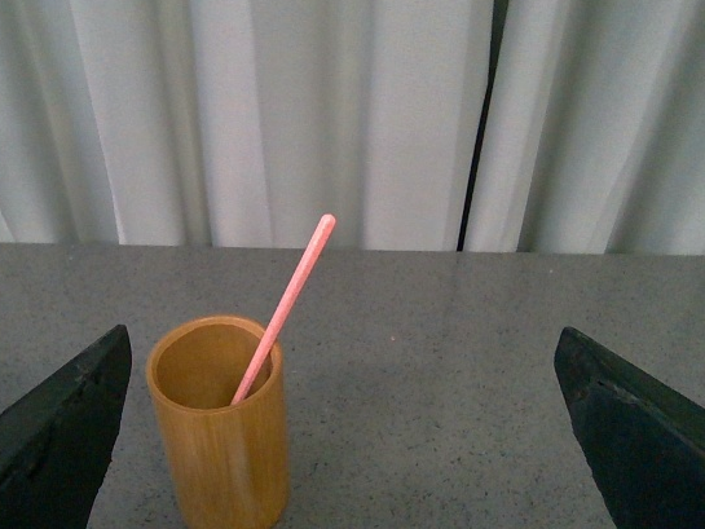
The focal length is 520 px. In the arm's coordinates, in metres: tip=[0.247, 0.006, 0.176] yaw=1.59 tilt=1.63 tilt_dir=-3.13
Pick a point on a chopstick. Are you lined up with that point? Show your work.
Chopstick: at (285, 305)
Where the gripper would land if lowered straight down: below the picture
Error right in the picture ≈ -0.015 m
Error up in the picture ≈ 0.173 m
Picture right, in the arm's axes = (cos(yaw), sin(yaw)) = (cos(1.59), sin(1.59)) = (-0.019, 1.000)
Picture up, in the arm's axes = (-sin(yaw), cos(yaw)) = (-1.000, -0.019)
Move = error right * picture right + error up * picture up = -0.015 * (-0.019, 1.000) + 0.173 * (-1.000, -0.019) = (-0.173, -0.018) m
Target = tip + move = (0.247, 0.006) + (-0.173, -0.018) = (0.074, -0.012) m
Distance to move = sqrt((-0.173)^2 + (-0.018)^2) = 0.174 m
Lined up (within 0.02 m)? 0.174 >= 0.02, so no
